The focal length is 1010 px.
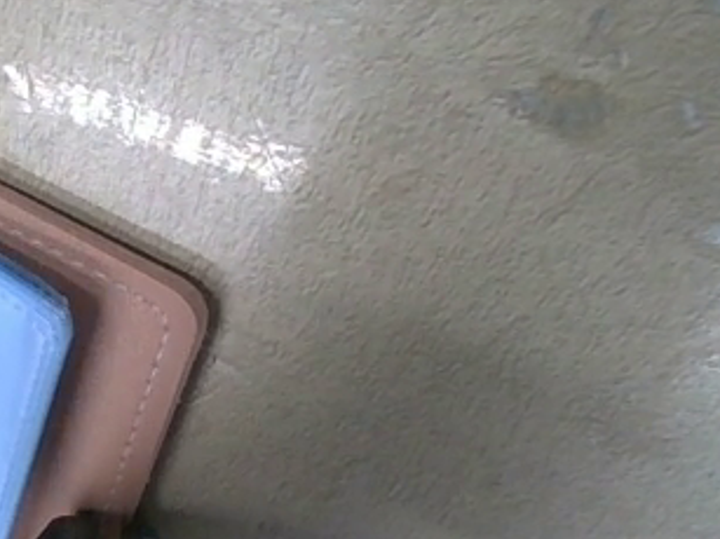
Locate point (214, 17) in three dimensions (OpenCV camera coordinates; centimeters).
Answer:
(-1.5, -2.6, 10.6)

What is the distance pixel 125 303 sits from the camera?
0.121 meters

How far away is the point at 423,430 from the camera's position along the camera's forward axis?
121 mm

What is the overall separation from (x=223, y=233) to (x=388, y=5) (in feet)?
0.103

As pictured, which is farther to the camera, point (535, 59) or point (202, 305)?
point (202, 305)

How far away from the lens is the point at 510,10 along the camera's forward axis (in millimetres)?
98

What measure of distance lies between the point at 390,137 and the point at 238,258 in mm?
24

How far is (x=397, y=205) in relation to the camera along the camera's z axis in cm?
11.0

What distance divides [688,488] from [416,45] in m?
0.056

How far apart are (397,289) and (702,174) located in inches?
1.25

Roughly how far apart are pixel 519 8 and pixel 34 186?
0.195 feet

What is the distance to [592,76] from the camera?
99 millimetres

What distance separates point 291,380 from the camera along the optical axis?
12.4 centimetres

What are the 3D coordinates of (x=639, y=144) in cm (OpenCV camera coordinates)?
(2.5, -1.1, 10.1)

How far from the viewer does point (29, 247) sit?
0.121m

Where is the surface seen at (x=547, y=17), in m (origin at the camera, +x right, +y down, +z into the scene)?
(0.016, -0.022, 0.098)

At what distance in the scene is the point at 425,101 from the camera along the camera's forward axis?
10.4cm

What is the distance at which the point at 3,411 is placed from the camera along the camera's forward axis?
0.125 metres

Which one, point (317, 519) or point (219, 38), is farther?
point (317, 519)

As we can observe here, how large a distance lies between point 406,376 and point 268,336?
0.056 ft
